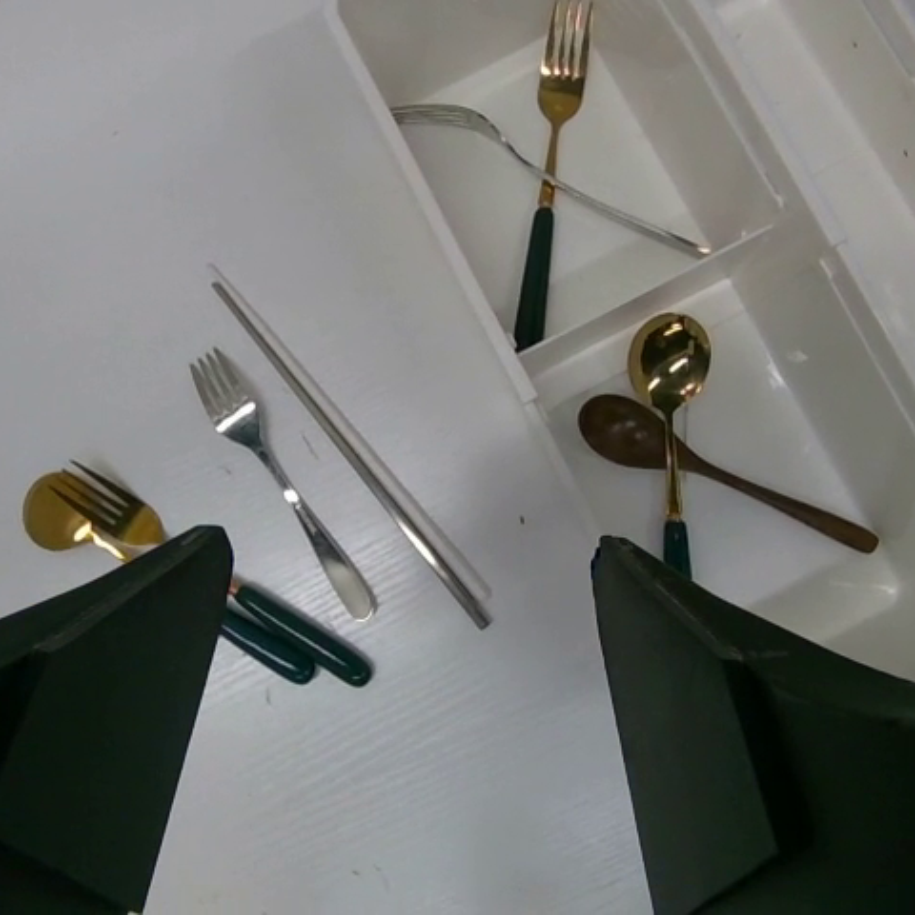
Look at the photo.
> To back off from the green-handled spoon near (671, 347), should the gripper head left or right in the camera's view?
a) left
b) right
a) left
> Where should a robot be, left or right of the brown wooden spoon near (620, 427), to pull it away from the side edge of the picture it's nearest?
a) right
b) left
b) left
> If the camera image were accidentally flipped horizontally once, which side of the gripper would the silver fork near (231, 408) be on, left or right?
a) right
b) left
a) right
> Would pulling the silver fork near (231, 408) to the left bring it closer to the centre of the photo?
a) no
b) yes
a) no
